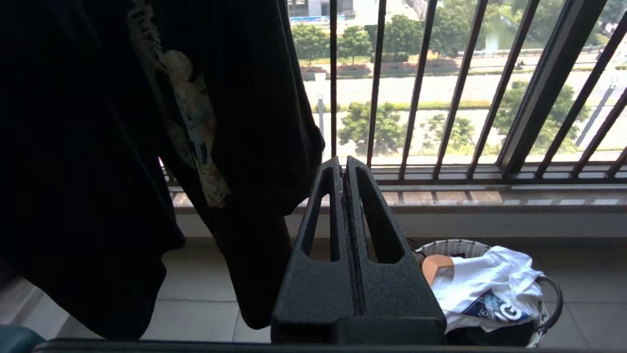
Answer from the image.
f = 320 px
[request] What distance separates the point at (584,232) from the camera?
[reply] 1.33 meters, roughly.
[request] What distance separates the point at (506,264) from the camera?
[reply] 0.92 meters, roughly.
[request] What distance separates the point at (513,234) from the camera?
[reply] 1.36 meters, roughly.
[request] What distance separates the point at (170,318) from the camera?
[reply] 1.29 meters, roughly.
[request] What distance separates the point at (451,253) from the camera?
[reply] 1.03 meters, roughly.
[request] What distance separates the point at (198,316) from the camera?
[reply] 1.29 meters, roughly.
[request] Depth of the point at (504,303) from the viewer?
[reply] Estimated at 0.83 meters.
[request] how far apart the point at (506,264) and the point at (198,316)
[reply] That's roughly 1.14 meters.
